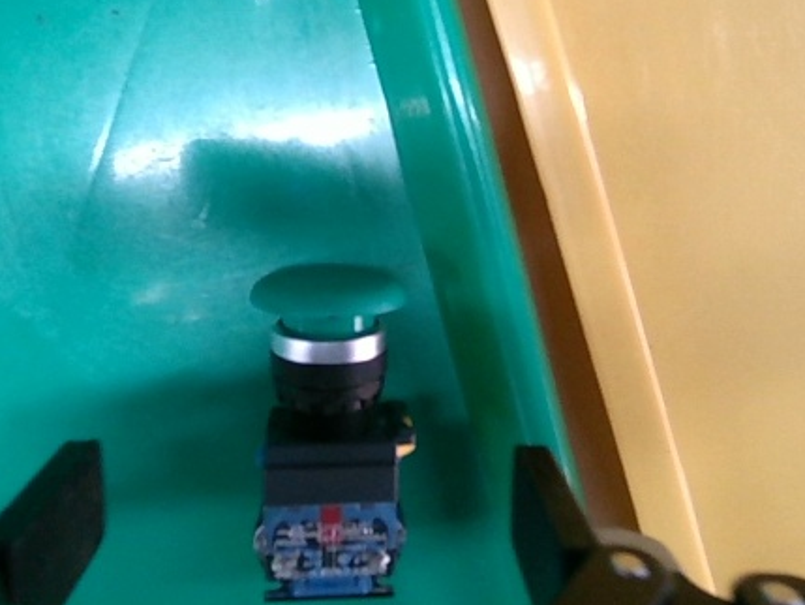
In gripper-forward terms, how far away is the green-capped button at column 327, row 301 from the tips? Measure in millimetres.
24 millimetres

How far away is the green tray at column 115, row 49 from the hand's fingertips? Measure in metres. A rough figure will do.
0.12 metres

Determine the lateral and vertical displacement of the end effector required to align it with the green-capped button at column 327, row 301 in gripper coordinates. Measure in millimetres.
right 2 millimetres; up 32 millimetres

